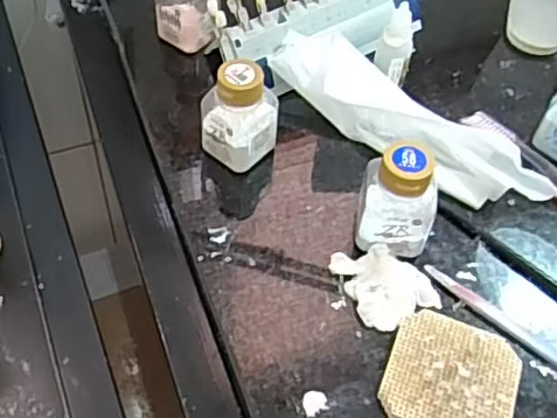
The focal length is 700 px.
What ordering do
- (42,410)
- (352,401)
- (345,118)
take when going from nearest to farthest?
(352,401) < (42,410) < (345,118)

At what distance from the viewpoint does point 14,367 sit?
45.9 centimetres

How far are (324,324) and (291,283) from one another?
0.03 m

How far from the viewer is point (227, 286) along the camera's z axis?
424mm

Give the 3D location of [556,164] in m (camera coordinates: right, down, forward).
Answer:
(0.187, -0.031, 0.489)

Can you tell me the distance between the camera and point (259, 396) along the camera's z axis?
0.39m

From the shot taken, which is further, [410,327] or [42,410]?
[42,410]

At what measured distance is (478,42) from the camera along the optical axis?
1.844 ft

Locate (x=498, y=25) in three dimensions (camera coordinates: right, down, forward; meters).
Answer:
(0.176, -0.149, 0.570)

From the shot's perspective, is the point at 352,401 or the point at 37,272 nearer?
the point at 352,401

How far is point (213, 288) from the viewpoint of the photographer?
0.42m

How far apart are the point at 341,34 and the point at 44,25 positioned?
1.051 ft

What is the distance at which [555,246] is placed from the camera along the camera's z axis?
45.4 cm

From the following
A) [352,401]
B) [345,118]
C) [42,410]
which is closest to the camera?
[352,401]

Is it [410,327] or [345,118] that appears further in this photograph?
[345,118]

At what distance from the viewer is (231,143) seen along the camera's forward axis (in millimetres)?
452

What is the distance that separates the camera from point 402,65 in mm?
505

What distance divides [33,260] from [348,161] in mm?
239

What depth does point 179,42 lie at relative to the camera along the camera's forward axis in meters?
0.53

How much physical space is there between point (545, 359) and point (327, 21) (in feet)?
0.90

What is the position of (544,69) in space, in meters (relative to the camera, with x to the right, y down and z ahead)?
(0.203, -0.108, 0.548)

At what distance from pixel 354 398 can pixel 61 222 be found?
26.5 cm

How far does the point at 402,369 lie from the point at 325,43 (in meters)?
0.24
